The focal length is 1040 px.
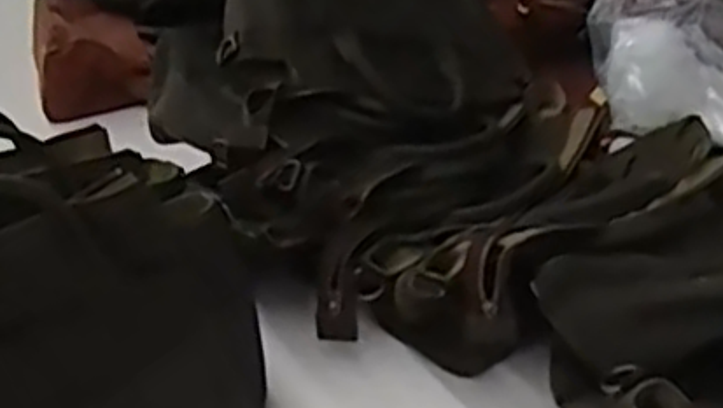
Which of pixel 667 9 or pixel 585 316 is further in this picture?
pixel 667 9

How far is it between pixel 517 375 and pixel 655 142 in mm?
229

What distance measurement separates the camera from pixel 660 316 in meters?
0.647

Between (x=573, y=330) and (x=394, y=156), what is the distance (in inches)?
11.02

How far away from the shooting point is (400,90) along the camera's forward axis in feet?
3.185

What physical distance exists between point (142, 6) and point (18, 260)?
0.900m

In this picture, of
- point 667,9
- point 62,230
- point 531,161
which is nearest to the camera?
point 62,230

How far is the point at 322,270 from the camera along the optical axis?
0.850 metres

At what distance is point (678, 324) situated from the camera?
64.6 cm

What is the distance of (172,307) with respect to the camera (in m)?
0.759

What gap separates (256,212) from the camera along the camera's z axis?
2.768 ft

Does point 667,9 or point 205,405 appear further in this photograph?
point 667,9

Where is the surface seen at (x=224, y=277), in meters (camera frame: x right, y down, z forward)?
(-0.101, 0.054, 0.770)

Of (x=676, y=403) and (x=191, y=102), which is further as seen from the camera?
(x=191, y=102)

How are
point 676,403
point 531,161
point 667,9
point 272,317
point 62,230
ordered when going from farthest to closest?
point 667,9 → point 531,161 → point 272,317 → point 62,230 → point 676,403

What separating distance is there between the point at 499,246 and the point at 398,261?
5.45 inches

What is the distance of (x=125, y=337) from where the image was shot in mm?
749

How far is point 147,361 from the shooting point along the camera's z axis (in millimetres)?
757

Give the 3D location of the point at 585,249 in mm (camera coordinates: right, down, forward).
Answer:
(152, 31, 714)

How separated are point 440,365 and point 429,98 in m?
0.258

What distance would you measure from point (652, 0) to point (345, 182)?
1.604 ft

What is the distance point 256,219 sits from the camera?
2.766 ft

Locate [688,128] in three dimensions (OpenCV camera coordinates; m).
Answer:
(0.269, -0.062, 0.867)
